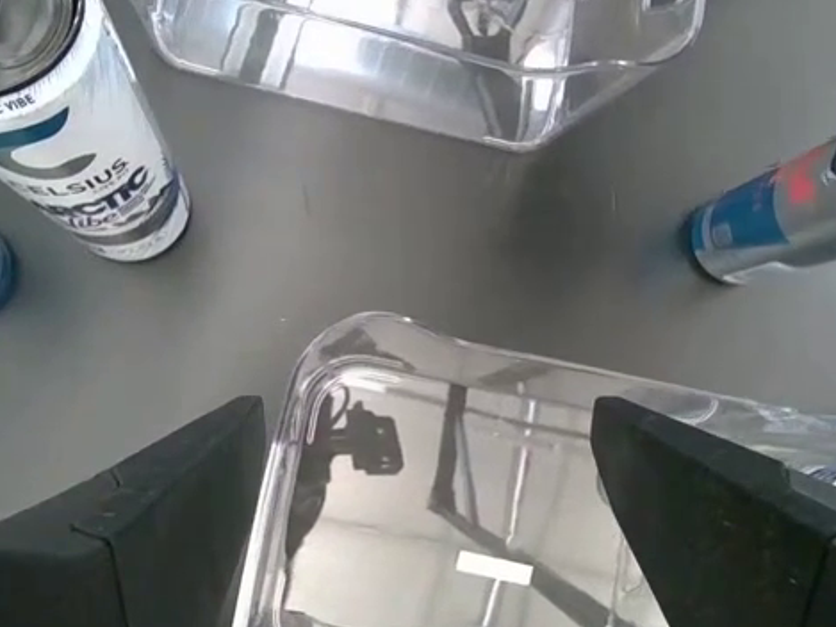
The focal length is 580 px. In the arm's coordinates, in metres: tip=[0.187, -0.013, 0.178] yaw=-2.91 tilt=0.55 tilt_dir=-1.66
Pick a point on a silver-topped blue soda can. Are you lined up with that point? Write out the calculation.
Silver-topped blue soda can: pixel (799, 218)
Where the gripper would land: (339, 422)
Offset right in the image ~ 0.201 m
Offset up in the image ~ 0.091 m
Image right, in the arm's axes = (cos(yaw), sin(yaw)) = (cos(-2.91), sin(-2.91)) = (-0.973, -0.230)
Image up, in the arm's axes = (-sin(yaw), cos(yaw)) = (0.230, -0.973)
Move = offset right * image right + offset up * image up = 0.201 * (-0.973, -0.230) + 0.091 * (0.230, -0.973) = (-0.175, -0.135) m
New position = tip + move = (0.187, -0.013) + (-0.175, -0.135) = (0.012, -0.148) m
Length of the move = sqrt((-0.175)**2 + (-0.135)**2) = 0.221 m
Lined up (within 0.02 m)? 0.221 >= 0.02, so no
